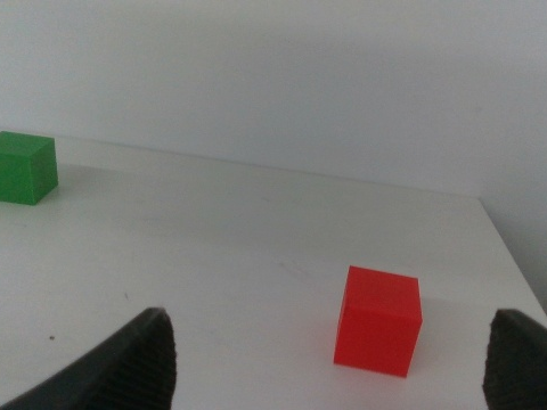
farther item, pixel (488, 59) vs the red cube at pixel (377, 320)	pixel (488, 59)
pixel (161, 42) distance from viewpoint	59.4 cm
spatial distance the red cube at pixel (377, 320) to pixel (251, 369)	8.7 cm
further back: pixel (366, 295) or pixel (287, 88)	pixel (287, 88)
range to pixel (251, 369)	33.3 cm
Distance (pixel (366, 295), pixel (399, 288))	2.7 cm
sensor-to-pixel (495, 393) distance	11.2 cm
